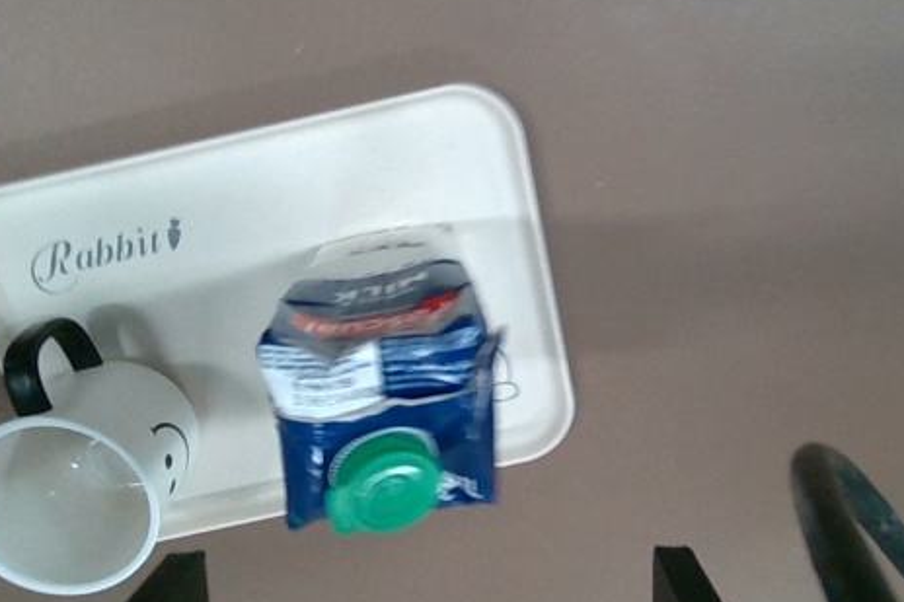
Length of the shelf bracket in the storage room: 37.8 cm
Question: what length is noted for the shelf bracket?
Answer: The shelf bracket is noted as 37.8 cm long.

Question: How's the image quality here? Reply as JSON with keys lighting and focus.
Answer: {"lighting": "dim and soft, with faint shadows", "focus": "slightly soft"}

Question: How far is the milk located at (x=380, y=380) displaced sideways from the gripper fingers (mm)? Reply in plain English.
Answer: The lateral offset of the milk located at (x=380, y=380) from the gripper fingertips is 25 millimeters left.

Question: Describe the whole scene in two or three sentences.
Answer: A white tray with decorative lettering lies on a plain brownish surface, holding a milk carton and a white mug with a simple face drawn on it. Dark gripper tips show at the bottom edge, and a dark curved object enters at the lower right. The rest of the surface is mostly empty.

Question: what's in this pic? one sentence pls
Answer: A blue milk carton with a green cap and a white mug with a black handle sit on a white tray on a brownish surface.

